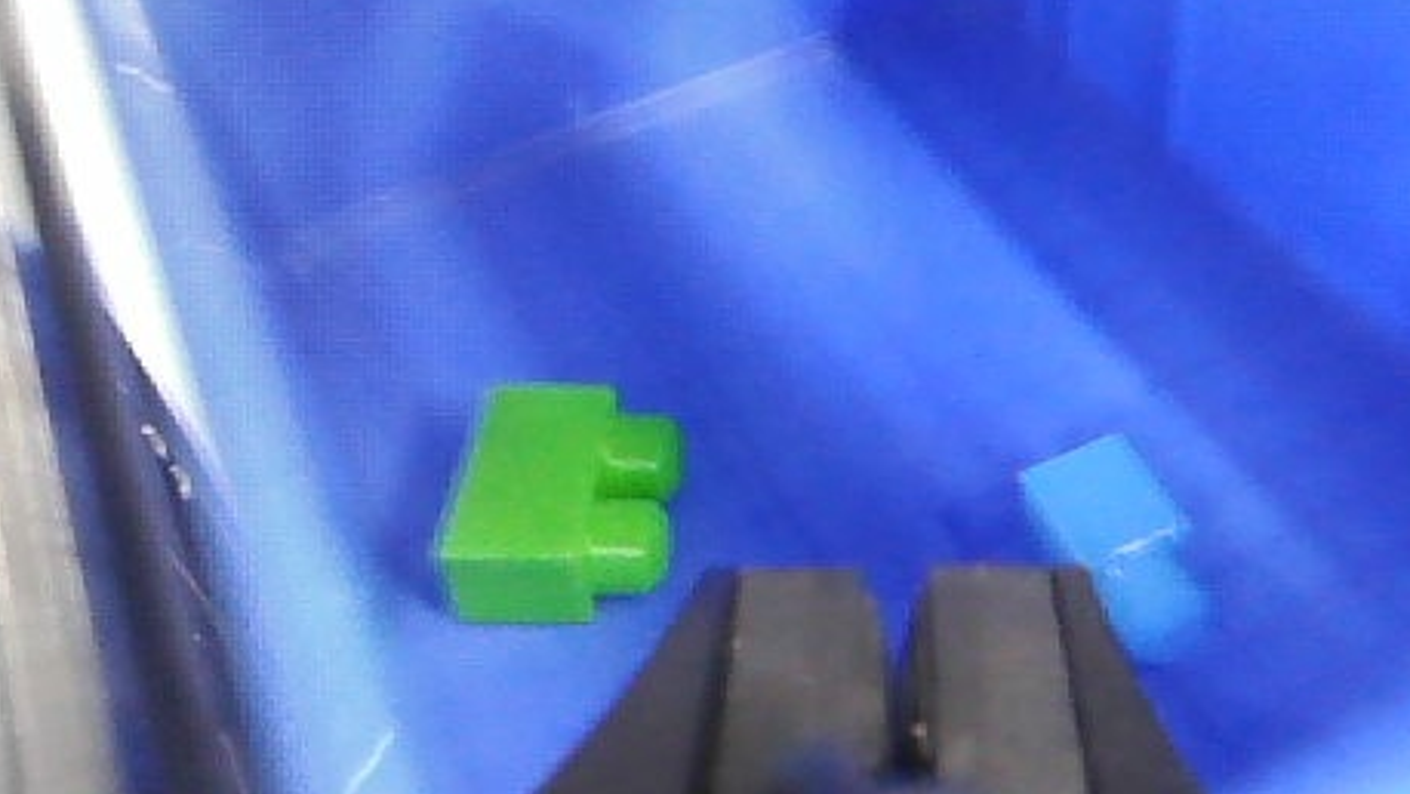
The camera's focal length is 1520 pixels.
Between the green block and the blue bin near x=897, y=41, the one that comes first in depth is the green block.
To fit around the green block, the fingers should spread 6 centimeters.
